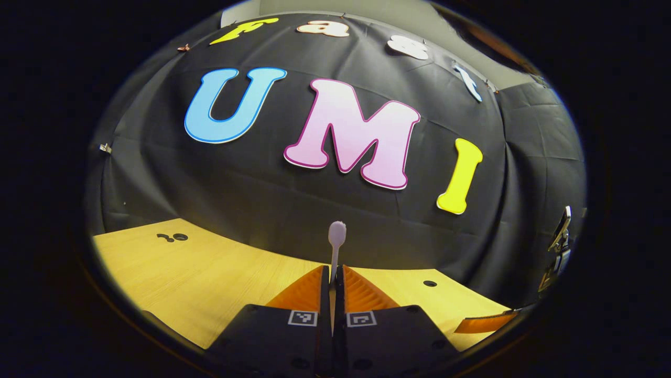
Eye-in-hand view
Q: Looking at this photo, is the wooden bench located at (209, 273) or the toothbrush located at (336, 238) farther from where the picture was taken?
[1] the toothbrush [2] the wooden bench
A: 2
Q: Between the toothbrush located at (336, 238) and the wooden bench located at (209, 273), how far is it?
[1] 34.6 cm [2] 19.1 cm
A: 1
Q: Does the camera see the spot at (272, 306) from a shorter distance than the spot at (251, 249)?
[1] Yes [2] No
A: 1
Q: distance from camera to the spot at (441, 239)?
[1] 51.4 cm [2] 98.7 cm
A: 1
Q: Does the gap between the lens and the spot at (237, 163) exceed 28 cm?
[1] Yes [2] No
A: 1
